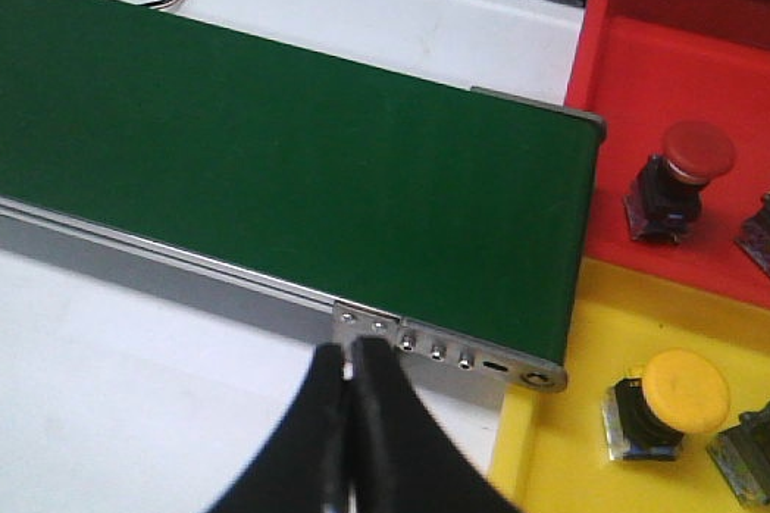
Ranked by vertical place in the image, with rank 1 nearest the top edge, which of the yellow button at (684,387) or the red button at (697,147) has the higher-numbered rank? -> the yellow button
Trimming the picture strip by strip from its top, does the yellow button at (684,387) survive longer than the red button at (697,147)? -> yes
